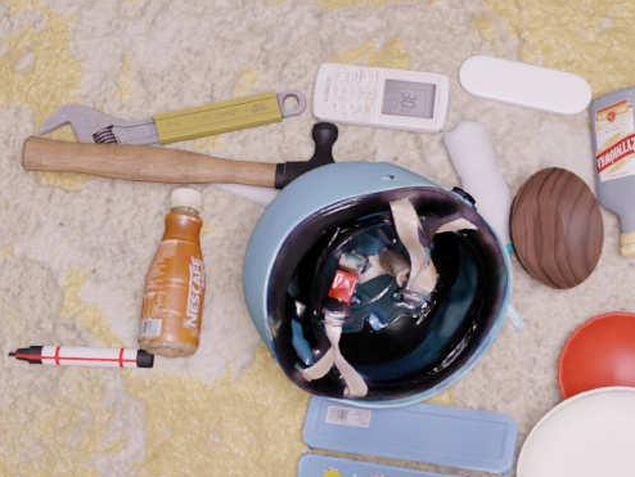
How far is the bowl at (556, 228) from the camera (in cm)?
115.5
